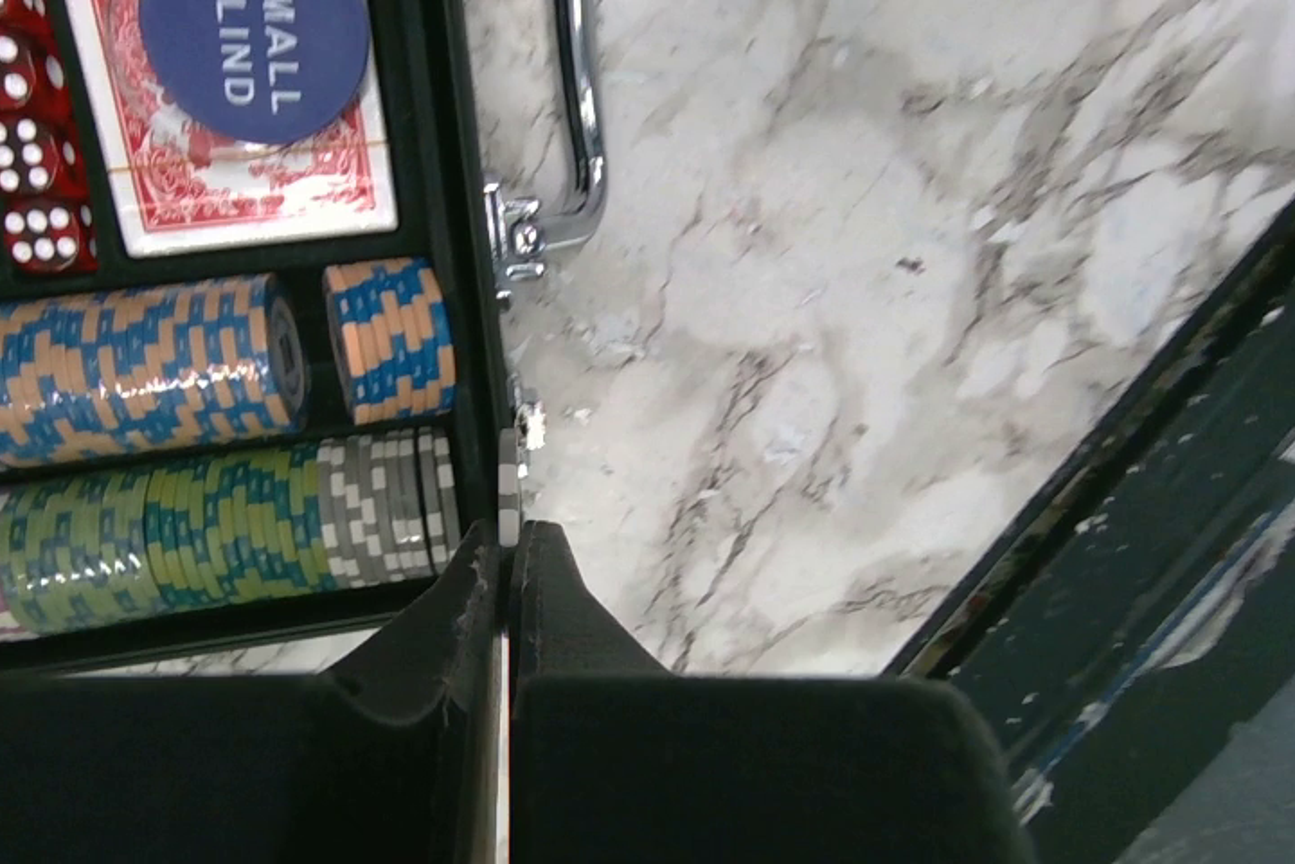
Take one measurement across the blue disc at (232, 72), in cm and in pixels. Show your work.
Physical span ≈ 4.5 cm
Endpoints: (155, 72), (364, 72)
Apparent span = 364 - 155 = 209 px
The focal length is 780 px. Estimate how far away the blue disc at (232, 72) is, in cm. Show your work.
Depth = focal length · physical span / apparent span = 780 · 4.5 / 209 = 16.8 cm
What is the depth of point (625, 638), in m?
0.090
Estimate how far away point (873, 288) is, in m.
0.241
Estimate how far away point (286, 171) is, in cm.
18.6
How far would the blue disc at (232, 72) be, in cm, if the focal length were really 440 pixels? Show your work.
Depth = focal length · physical span / apparent span = 440 · 4.5 / 209 = 9.5 cm
